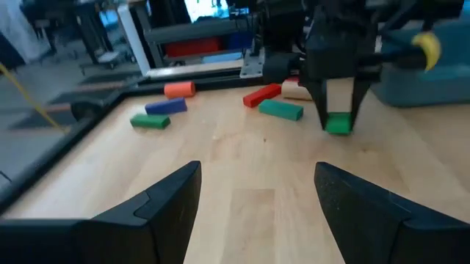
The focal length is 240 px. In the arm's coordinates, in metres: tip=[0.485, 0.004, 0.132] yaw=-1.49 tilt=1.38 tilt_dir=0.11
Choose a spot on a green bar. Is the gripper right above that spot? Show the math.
Green bar: pixel (279, 110)
Where the gripper would land: below the image
Gap right in the image ≈ 0.042 m
Gap up in the image ≈ 0.270 m
Image right, in the arm's axes = (cos(yaw), sin(yaw)) = (cos(-1.49), sin(-1.49)) = (0.081, -0.997)
Image up, in the arm's axes = (-sin(yaw), cos(yaw)) = (0.997, 0.081)
Move = gap right * image right + gap up * image up = 0.042 * (0.081, -0.997) + 0.270 * (0.997, 0.081) = (0.273, -0.020) m
New position = tip + move = (0.485, 0.004) + (0.273, -0.020) = (0.758, -0.016) m
Length of the move = sqrt(0.273^2 + (-0.020)^2) = 0.274 m
Lined up (within 0.02 m)? 0.274 >= 0.02, so no
